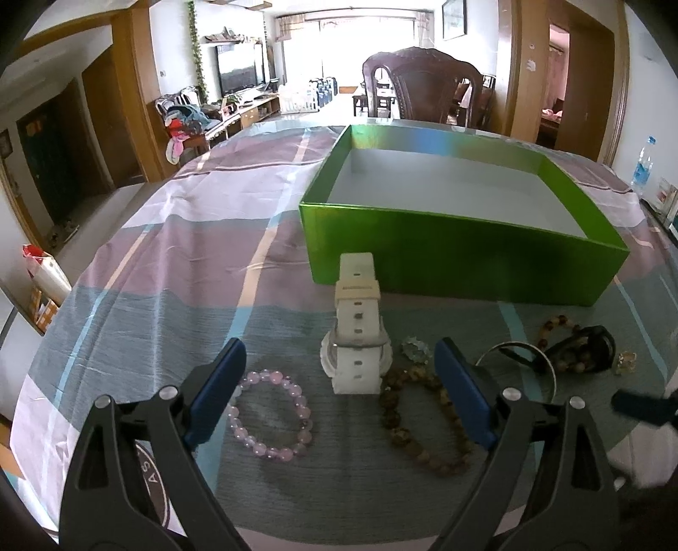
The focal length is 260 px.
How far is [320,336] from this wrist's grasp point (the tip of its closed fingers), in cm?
4.5

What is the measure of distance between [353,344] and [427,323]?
88 millimetres

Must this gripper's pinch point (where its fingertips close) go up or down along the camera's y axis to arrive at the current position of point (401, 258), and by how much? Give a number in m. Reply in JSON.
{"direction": "up", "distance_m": 0.042}

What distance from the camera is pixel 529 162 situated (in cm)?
26.4

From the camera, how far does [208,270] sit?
22.3 cm

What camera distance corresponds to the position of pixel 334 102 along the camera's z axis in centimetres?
429.1

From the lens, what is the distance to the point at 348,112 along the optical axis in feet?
12.180

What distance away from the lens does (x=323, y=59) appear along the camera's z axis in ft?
13.563

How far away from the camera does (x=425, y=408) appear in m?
0.133

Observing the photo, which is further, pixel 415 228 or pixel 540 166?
pixel 540 166

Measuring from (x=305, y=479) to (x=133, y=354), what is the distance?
0.168 metres

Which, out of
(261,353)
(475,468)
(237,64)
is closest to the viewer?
(475,468)

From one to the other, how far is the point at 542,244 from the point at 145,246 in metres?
0.399

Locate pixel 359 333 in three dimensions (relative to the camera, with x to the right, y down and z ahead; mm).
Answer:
(9, 28, 111)

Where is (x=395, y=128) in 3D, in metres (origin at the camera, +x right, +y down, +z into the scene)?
(0.070, -0.174, 0.285)

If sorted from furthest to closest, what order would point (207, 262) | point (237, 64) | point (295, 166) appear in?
point (237, 64), point (295, 166), point (207, 262)

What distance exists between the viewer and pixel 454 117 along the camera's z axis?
6.736ft

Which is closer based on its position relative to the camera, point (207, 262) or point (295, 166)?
point (207, 262)

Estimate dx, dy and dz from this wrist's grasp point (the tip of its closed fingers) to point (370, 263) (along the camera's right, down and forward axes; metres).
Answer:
(0.018, -0.038, 0.012)

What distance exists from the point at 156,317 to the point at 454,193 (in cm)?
34.2

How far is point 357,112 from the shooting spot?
10.925 feet

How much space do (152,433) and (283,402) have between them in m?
0.102

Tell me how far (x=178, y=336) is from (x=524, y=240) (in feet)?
0.822

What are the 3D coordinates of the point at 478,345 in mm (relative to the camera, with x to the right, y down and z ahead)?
(97, 53, 158)

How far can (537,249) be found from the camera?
13.8 centimetres

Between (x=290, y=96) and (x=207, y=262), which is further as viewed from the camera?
(x=290, y=96)

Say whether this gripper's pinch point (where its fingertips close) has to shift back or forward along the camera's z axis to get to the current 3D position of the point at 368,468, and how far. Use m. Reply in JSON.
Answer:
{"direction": "back", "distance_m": 0.021}
